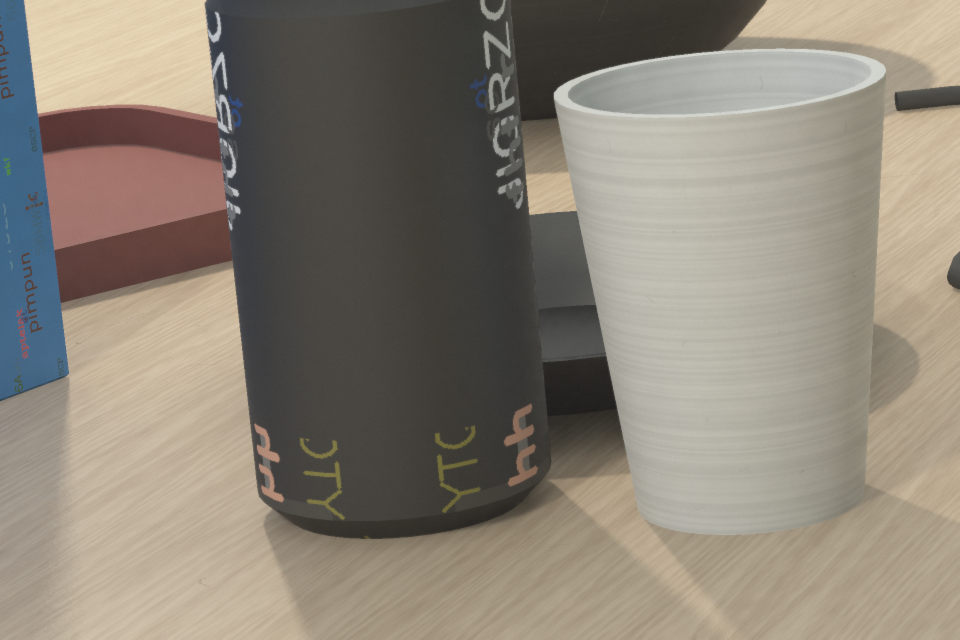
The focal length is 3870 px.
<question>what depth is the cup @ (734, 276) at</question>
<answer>The camera's distance to the cup @ (734, 276) comes out to 79.6 cm.</answer>
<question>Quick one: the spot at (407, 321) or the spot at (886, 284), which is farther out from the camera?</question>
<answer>As for the spot at (886, 284) and the spot at (407, 321), the farther away is the spot at (886, 284).</answer>
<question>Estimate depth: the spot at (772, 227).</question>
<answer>The spot at (772, 227) has a depth from the camera of 79.3 cm.</answer>
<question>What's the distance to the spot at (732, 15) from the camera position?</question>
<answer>The camera depth at the spot at (732, 15) is 124.8 cm.</answer>
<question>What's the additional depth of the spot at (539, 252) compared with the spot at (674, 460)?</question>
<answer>The offset in depth of the spot at (539, 252) relative to the spot at (674, 460) is 20.3 cm.</answer>
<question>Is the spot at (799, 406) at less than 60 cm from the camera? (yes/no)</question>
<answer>no</answer>
